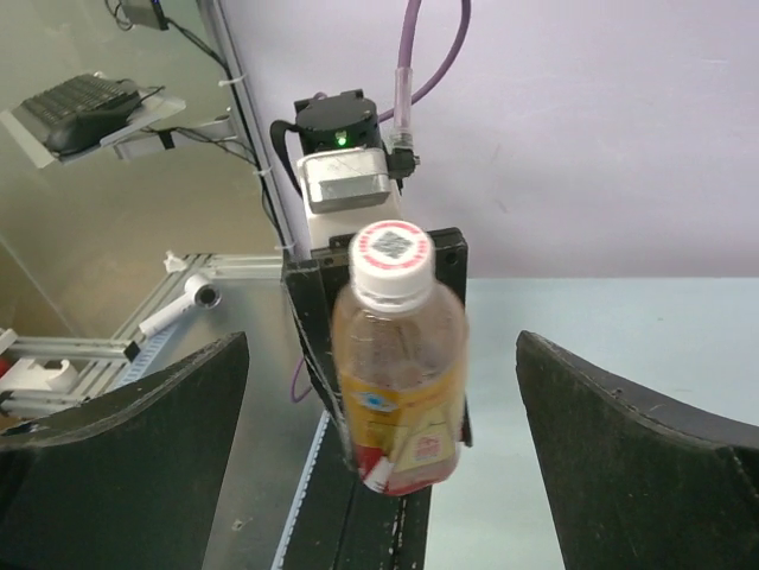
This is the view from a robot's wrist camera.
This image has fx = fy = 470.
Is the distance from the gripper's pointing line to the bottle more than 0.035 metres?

no

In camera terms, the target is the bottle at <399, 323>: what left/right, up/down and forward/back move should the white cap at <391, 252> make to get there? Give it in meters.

right by 0.003 metres; down by 0.026 metres; forward by 0.013 metres

